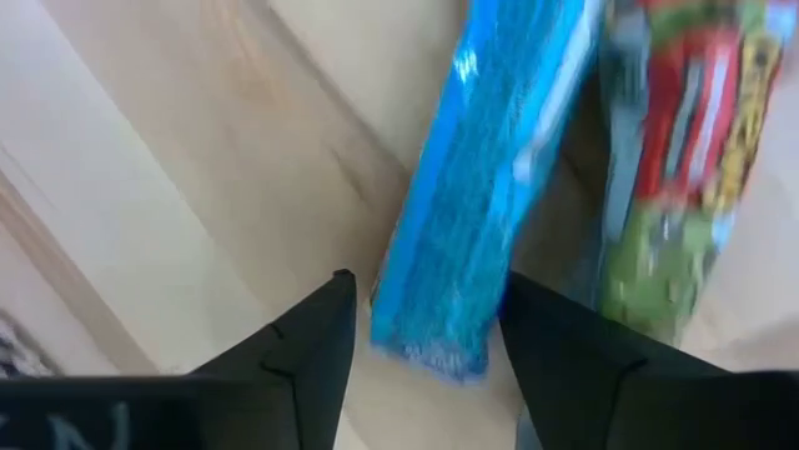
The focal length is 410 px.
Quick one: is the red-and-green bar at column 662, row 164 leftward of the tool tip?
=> no
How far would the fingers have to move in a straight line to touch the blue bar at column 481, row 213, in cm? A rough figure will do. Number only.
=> 3
